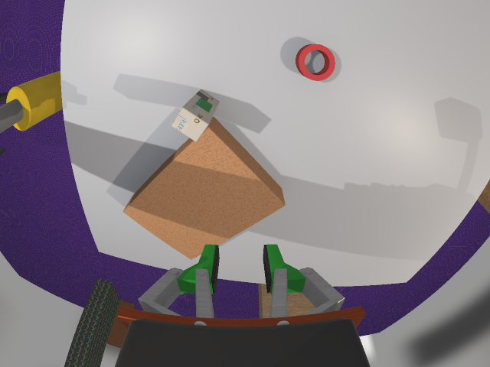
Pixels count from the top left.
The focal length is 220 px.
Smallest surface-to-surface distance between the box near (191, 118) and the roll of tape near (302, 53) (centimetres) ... 11.1 cm
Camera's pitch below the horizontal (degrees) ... 56 deg
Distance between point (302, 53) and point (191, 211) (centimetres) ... 26.8 cm
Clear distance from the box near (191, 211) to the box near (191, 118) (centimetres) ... 0.5 cm
